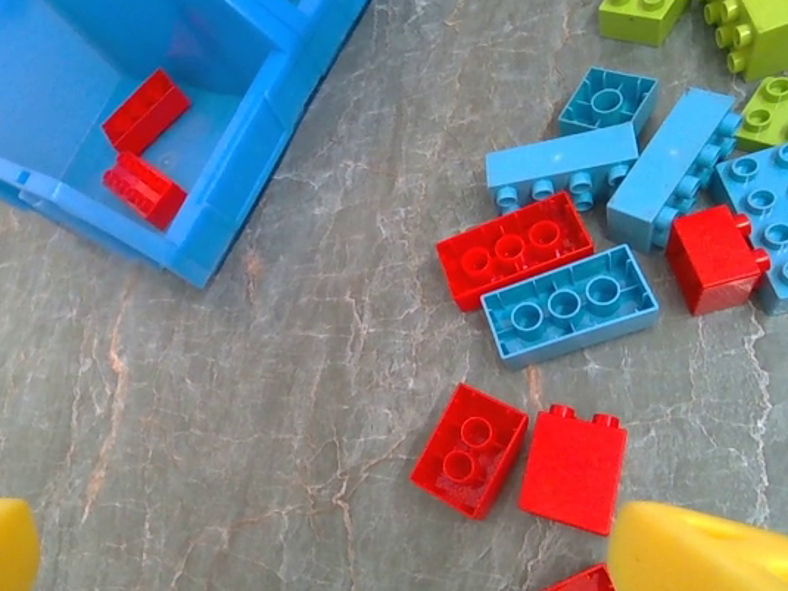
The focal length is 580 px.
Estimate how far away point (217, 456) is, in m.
0.321
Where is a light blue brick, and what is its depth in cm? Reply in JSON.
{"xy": [597, 299], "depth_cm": 25.1}
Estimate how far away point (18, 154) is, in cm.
44.7
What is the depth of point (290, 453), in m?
0.302
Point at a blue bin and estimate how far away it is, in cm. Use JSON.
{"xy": [67, 34], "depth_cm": 44.5}
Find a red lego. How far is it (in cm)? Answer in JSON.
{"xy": [463, 466], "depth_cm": 24.8}
